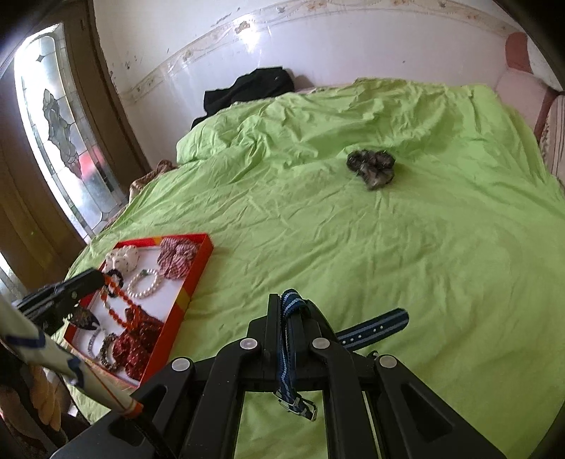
d(the surface at (106, 173), the surface at (433, 259)): 1344 millimetres
line length the surface at (265, 207) to the surface at (301, 328): 336 millimetres
farther of the surface at (265, 207) and the surface at (433, 259): the surface at (265, 207)
depth of the surface at (378, 349): 177 millimetres
distance camera to the surface at (352, 119): 413 millimetres
farther from lens, the surface at (106, 173) or the surface at (301, 328): the surface at (106, 173)
